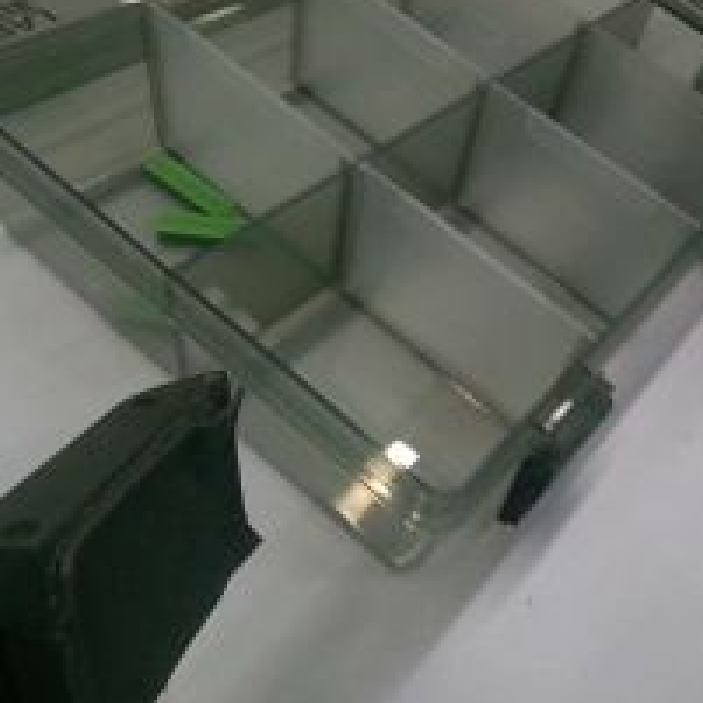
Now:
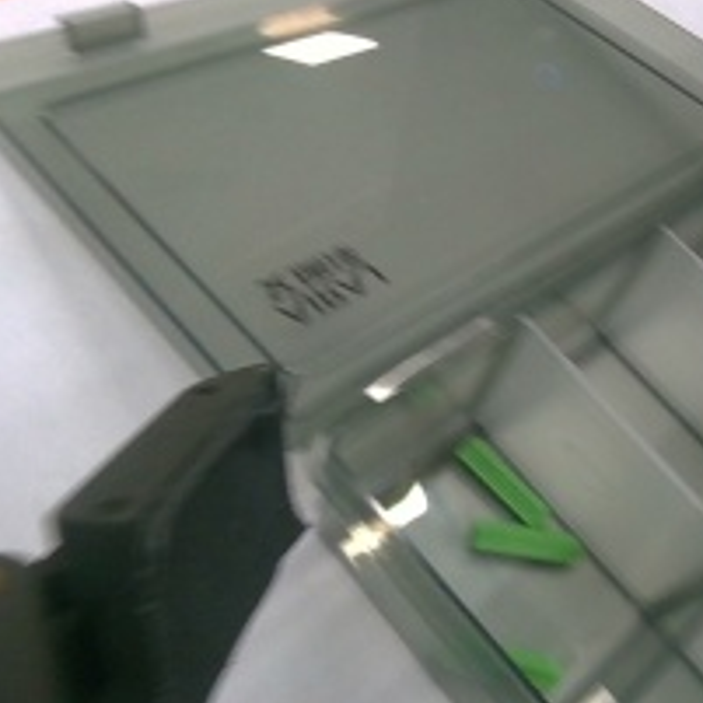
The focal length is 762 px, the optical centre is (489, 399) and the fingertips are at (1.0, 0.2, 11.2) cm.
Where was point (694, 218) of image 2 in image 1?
out of view
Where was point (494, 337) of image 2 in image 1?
[133, 25]
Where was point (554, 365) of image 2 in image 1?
[182, 38]
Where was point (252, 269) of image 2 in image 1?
out of view
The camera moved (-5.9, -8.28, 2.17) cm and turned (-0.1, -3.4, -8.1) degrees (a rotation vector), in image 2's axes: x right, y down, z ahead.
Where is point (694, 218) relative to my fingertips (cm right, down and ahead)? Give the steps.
In image 1: out of view, so can't triangulate
Depth by eye ≈ 20.0 cm
Right of the camera = (x - centre x) * depth / focal length = (694 - 489) * 20.0 / 762 = 5.4 cm
Down from the camera = (y - centre y) * depth / focal length = (218 - 399) * 20.0 / 762 = -4.8 cm
From the fingertips = (right, down, depth) - fingertips = (5.4, -4.8, 20.0) - (1.0, 0.2, 11.2) = (4.4, -5.0, 8.8) cm
If I closed now, would that point be between the fingertips? no
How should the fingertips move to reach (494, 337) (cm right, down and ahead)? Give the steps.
In image 1: (133, 25)
Lens distortion: small
Without the rotation = (133, 25) rotated by (0.1, 3.4, 8.1) degrees = (241, -10)
Disparity in y = -10 - 337 = -347 px
Pixels from centre = -10 - 399 = -409 px
Depth = (focal length * move down - pixels from centre * move ahead) / disparity = (762 * (-8.28) - (-409) * 2.17) / (-347) = (-6309.36 - (-887.53)) / (-347) = -5421.83 / (-347) = 15.6 cm
Right of the camera = (x - centre x) * depth / focal length = (494 - 489) * 15.6 / 762 = 0.1 cm
Down from the camera = (y - centre y) * depth / focal length = (337 - 399) * 15.6 / 762 = -1.3 cm
From the fingertips = (right, down, depth) - fingertips = (0.1, -1.3, 15.6) - (1.0, 0.2, 11.2) = (-0.9, -1.5, 4.4) cm
If I closed now, would that point be between the fingertips? no
